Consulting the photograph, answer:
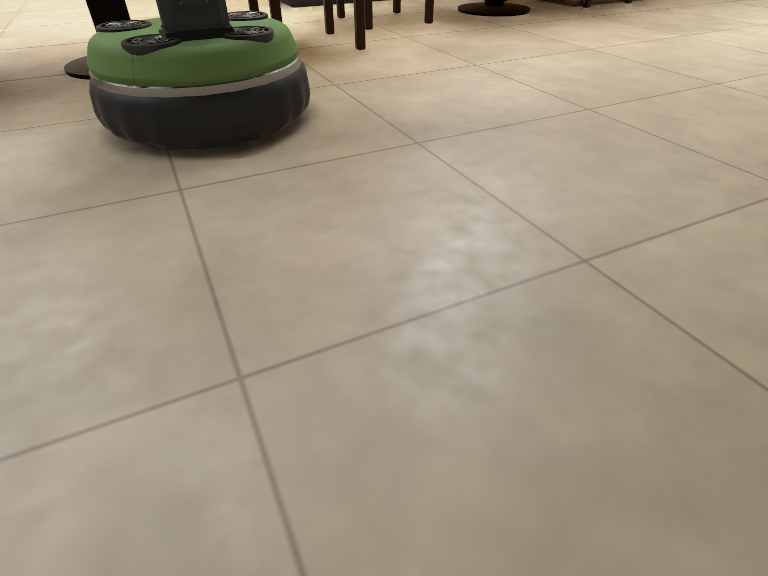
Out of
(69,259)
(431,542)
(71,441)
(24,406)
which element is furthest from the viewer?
(69,259)

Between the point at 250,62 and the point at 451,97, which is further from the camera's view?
the point at 451,97

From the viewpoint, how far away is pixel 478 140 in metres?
1.26

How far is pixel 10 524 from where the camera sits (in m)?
0.47

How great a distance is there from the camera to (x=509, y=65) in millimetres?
1862

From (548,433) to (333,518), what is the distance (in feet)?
0.86

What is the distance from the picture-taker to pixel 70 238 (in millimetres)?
888

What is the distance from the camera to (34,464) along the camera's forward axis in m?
0.52

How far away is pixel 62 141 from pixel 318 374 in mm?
1131

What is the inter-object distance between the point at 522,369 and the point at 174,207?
0.77 m

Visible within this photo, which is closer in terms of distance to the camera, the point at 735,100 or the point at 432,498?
the point at 432,498

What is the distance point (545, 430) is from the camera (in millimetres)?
554

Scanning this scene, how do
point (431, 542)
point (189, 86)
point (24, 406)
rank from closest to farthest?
1. point (431, 542)
2. point (24, 406)
3. point (189, 86)

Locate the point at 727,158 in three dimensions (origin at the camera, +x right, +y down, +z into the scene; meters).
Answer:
(0.843, -0.318, 1.156)

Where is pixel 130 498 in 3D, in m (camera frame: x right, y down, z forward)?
(-0.265, 0.220, 0.493)

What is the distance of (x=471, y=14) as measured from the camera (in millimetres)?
2776

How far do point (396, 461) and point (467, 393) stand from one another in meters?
0.13

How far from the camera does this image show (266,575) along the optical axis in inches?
17.11

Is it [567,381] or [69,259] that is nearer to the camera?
[567,381]

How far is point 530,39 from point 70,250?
7.144 feet

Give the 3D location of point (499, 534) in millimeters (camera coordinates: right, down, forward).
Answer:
(113, 242, 462)

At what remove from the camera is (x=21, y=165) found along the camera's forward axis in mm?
1148

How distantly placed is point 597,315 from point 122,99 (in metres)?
1.14
